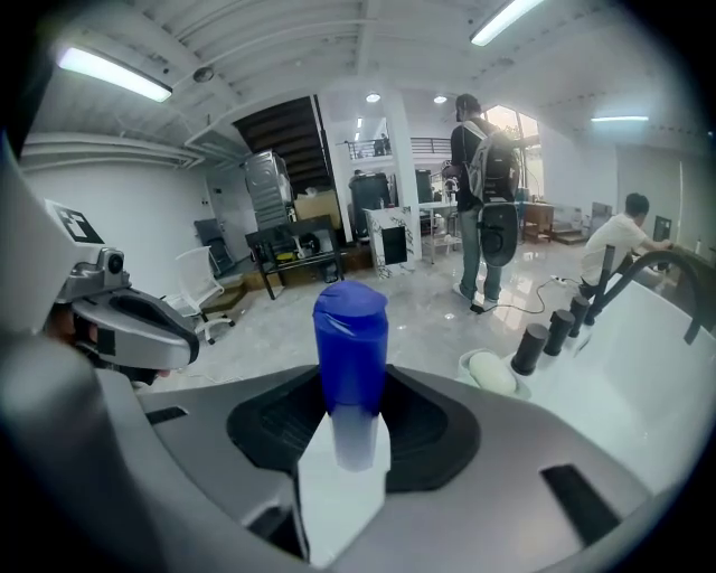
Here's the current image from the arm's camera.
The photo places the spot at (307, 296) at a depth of 202 cm.
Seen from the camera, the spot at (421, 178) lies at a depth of 225 cm.
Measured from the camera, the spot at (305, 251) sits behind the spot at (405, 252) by 40 cm.
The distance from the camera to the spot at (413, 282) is 183 cm.
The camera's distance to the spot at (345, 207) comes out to 230 cm.
